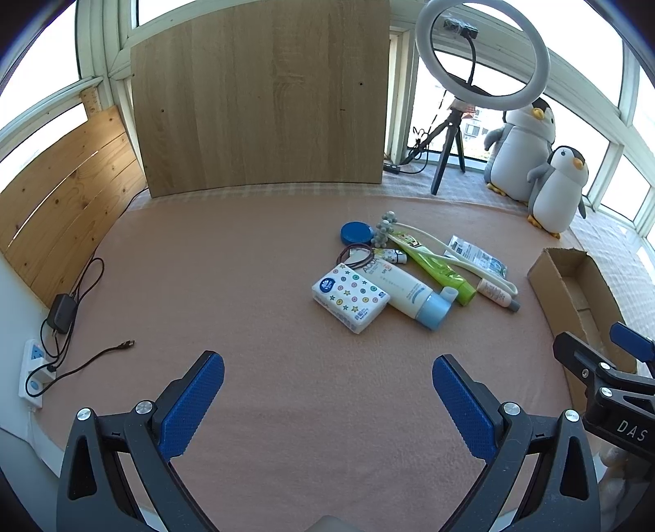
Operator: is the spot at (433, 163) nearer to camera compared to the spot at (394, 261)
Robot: No.
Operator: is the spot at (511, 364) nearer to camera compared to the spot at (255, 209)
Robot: Yes.
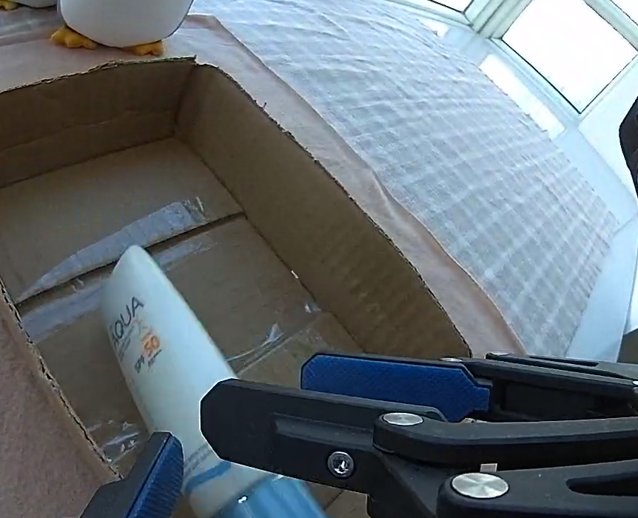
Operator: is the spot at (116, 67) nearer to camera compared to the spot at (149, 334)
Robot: No.
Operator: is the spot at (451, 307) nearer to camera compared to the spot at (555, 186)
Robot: Yes.
